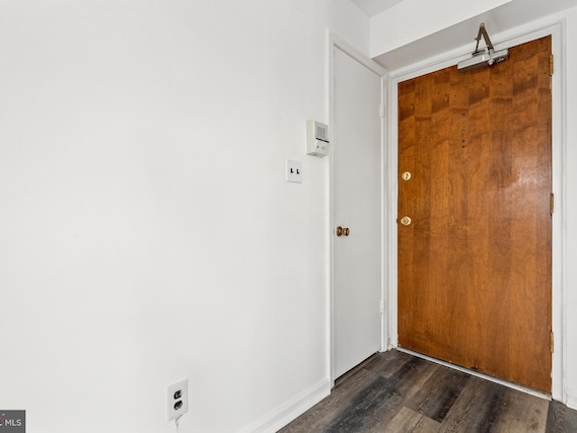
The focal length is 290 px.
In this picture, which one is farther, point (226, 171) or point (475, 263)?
point (475, 263)

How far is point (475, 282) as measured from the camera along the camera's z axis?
210 centimetres

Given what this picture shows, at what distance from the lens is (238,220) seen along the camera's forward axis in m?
1.39

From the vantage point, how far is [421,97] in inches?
91.8

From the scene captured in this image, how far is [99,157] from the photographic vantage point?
995mm

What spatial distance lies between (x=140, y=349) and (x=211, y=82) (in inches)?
44.2

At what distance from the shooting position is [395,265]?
2480 mm

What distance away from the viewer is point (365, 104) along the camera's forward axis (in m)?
2.25

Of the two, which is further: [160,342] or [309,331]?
[309,331]

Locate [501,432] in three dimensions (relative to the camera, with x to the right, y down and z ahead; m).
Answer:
(1.09, 1.11, 1.55)

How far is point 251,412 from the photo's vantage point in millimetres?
1447

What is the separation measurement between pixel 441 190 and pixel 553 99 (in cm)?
79

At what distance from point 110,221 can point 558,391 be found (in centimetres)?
256

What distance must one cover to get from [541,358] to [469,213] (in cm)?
97

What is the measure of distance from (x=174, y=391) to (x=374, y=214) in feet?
5.94

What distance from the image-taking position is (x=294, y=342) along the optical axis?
5.44ft

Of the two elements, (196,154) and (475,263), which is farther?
(475,263)

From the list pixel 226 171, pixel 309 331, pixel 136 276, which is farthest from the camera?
pixel 309 331

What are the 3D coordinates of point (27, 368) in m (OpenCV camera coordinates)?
(-0.80, 0.46, 0.87)

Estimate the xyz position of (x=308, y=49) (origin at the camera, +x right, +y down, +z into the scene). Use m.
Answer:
(0.12, -0.98, 1.73)

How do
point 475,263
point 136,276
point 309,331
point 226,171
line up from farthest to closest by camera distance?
point 475,263, point 309,331, point 226,171, point 136,276

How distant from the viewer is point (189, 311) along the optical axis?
121 centimetres

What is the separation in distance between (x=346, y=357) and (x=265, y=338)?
86 cm
